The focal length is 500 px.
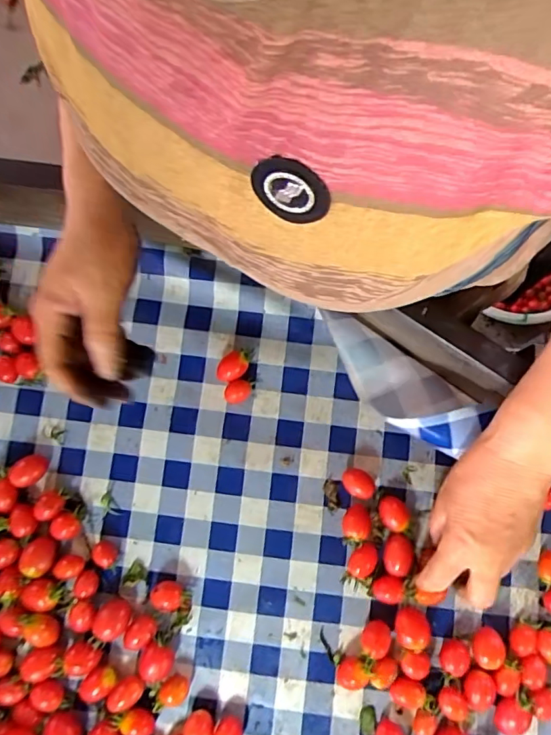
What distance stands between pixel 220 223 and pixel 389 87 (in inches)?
4.57

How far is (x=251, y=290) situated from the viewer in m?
0.48

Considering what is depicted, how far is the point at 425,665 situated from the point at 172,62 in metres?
0.45

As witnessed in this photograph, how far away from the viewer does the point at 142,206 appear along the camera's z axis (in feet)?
0.98

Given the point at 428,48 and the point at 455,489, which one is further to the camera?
the point at 455,489

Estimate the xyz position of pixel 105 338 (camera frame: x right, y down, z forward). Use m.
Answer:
(-0.109, -0.018, 0.328)

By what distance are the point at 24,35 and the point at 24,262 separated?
1611 mm

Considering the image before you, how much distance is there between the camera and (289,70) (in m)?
0.19

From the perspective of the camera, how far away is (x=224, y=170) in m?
0.24

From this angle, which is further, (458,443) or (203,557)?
(203,557)

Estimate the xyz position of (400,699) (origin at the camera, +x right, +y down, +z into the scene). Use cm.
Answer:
(10.5, 27.6, 40.2)

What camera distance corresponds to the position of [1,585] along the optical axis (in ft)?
1.41

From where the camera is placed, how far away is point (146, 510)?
0.45m

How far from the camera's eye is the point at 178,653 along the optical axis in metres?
0.42

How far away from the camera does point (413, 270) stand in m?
0.23

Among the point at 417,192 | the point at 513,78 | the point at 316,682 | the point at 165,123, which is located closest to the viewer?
the point at 513,78

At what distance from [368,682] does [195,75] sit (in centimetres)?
43.6

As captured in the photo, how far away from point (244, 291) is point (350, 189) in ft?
0.91

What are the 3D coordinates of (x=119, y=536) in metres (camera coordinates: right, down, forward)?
(-0.139, 0.152, 0.446)

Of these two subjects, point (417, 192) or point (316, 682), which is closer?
point (417, 192)

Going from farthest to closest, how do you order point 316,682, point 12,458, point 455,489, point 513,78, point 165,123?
point 12,458
point 316,682
point 455,489
point 165,123
point 513,78

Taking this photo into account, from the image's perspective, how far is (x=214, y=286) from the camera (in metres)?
0.48

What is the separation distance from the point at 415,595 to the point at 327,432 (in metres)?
0.16
